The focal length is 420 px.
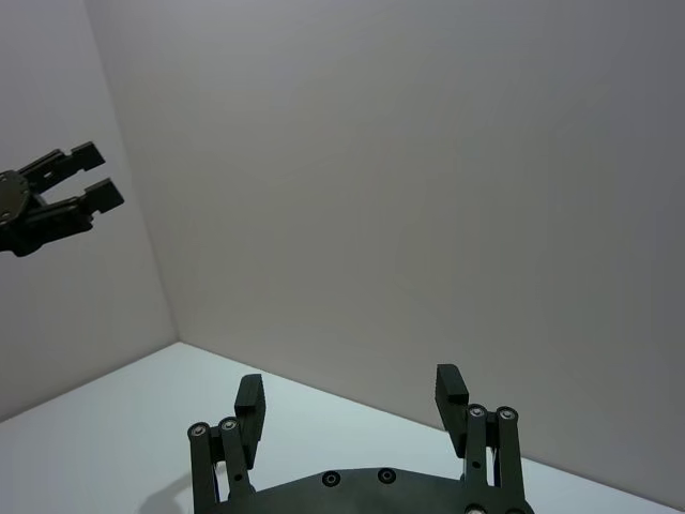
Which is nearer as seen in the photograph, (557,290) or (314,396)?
(557,290)

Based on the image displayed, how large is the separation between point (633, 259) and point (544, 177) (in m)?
0.09

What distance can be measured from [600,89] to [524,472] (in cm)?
35.0

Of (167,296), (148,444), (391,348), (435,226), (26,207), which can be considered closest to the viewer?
(26,207)

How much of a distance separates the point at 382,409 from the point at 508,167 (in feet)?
1.13

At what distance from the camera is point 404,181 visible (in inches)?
16.82

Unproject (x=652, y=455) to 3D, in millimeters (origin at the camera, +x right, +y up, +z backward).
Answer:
(258, -164, -345)

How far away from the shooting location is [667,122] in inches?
10.95

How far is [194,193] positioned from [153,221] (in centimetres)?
18.4

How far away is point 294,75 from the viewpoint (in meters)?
0.48

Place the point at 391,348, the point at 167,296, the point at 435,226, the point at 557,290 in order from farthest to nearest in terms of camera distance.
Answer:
the point at 167,296 > the point at 391,348 > the point at 435,226 > the point at 557,290

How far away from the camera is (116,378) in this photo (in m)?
0.78

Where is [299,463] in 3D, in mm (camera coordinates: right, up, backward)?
(-46, -238, -485)

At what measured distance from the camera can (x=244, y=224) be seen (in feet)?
2.08

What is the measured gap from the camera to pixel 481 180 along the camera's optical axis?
0.37 meters

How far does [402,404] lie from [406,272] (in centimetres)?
17.5

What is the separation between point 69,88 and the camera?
2.471ft

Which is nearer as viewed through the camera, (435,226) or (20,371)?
(435,226)

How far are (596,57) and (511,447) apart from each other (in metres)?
0.29

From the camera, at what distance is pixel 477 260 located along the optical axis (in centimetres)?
39.8

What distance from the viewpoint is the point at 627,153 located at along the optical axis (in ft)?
0.98

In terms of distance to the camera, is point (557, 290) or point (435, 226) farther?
point (435, 226)

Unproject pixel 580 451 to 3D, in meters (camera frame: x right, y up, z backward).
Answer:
(0.222, -0.178, -0.384)
